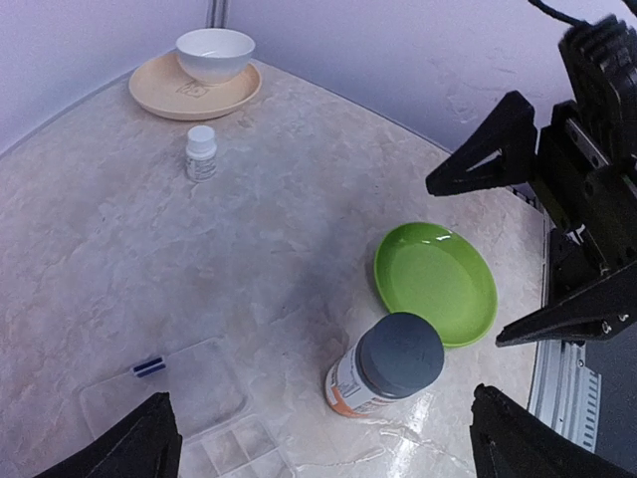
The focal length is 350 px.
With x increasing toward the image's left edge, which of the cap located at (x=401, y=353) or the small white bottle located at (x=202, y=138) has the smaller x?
the cap
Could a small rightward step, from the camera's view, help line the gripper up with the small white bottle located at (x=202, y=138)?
no
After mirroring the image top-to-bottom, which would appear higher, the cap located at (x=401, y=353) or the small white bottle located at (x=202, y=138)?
the cap
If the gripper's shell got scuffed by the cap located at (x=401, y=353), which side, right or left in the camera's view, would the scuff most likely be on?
right
